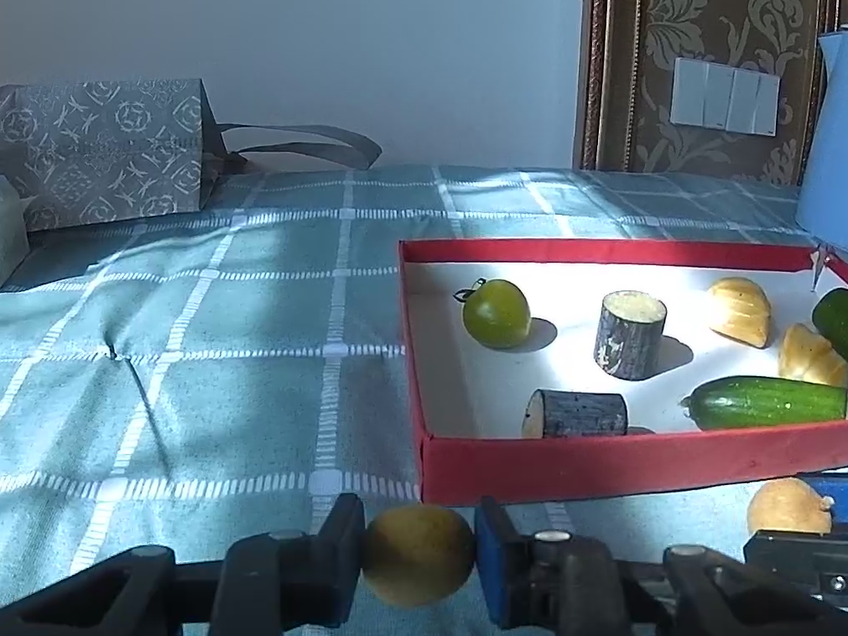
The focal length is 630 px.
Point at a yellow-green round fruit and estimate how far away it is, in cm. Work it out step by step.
Pixel: (420, 548)
Edges: (418, 503), (418, 606)
Apparent span = 606 - 503 = 103 px
Actual span: about 2.3 cm
Distance = focal length * actual span / apparent span = 630 * 2.3 / 103 = 14.1 cm
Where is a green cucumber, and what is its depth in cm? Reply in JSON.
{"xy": [732, 400], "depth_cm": 24.9}
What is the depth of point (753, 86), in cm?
69.8
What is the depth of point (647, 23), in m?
0.655
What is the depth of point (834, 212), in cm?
51.1
